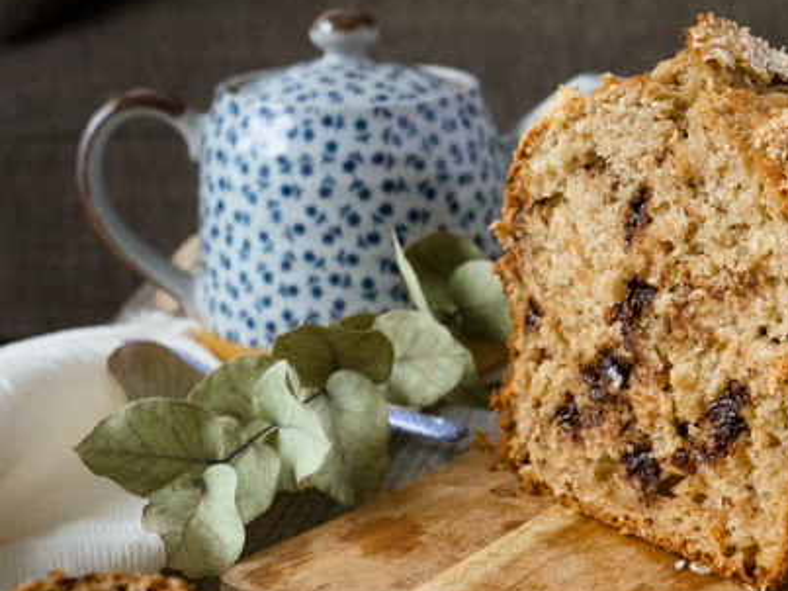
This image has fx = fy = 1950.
The depth at the teapot handle at (102, 200) is 693 millimetres.
Side to side, the width of the teapot handle at (102, 200) is about 44 millimetres.
The distance between the camera and the white and blue teapot comes out to 645 millimetres.
The true length of the teapot lid, not its pixel size, is 83 millimetres.
Taking its longest dimension, the white and blue teapot measures about 171 millimetres.
Measured end to end, the teapot handle at (102, 200) is approximately 81 millimetres.
